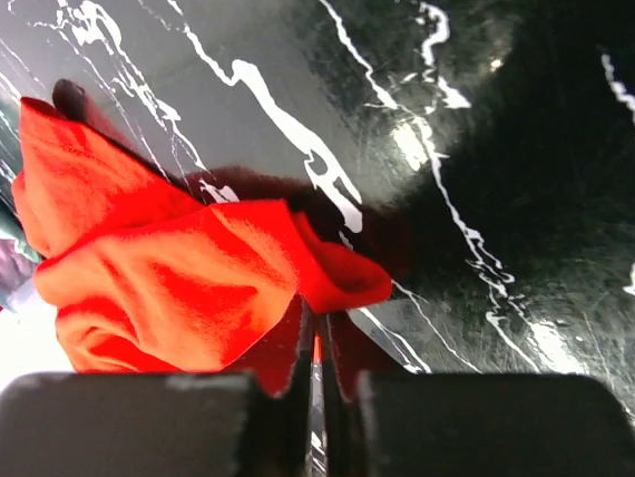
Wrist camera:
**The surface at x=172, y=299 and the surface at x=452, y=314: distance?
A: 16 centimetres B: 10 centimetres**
B

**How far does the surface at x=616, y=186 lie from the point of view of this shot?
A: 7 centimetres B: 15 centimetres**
A

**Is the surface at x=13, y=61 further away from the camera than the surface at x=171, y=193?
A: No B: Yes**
B

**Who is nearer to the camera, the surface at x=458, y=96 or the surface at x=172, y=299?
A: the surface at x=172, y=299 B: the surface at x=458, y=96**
B

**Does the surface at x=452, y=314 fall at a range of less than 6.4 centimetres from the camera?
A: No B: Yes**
A

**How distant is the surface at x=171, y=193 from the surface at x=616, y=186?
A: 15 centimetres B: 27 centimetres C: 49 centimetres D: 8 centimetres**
A

